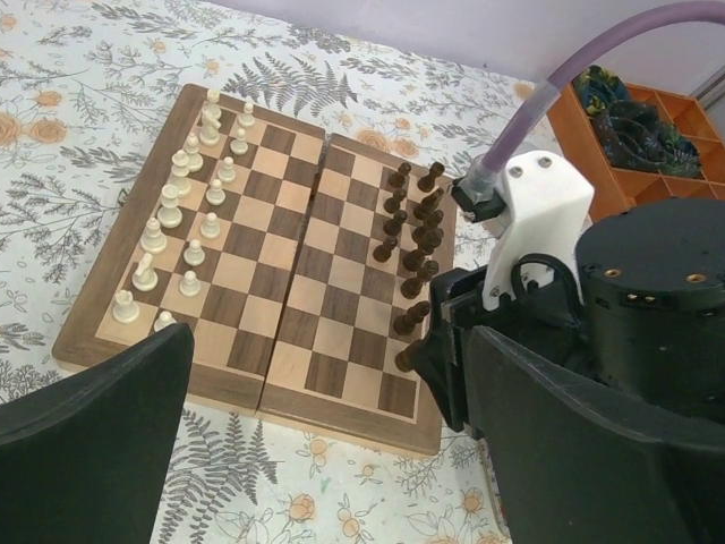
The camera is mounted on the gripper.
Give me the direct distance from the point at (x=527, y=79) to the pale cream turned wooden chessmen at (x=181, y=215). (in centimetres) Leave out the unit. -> 57
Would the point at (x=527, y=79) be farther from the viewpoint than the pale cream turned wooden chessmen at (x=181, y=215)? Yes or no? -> Yes
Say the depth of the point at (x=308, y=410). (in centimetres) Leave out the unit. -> 35
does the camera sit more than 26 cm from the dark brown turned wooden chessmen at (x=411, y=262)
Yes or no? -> Yes
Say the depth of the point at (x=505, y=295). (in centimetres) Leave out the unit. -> 25
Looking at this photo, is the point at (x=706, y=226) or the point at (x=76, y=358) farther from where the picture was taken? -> point at (x=76, y=358)
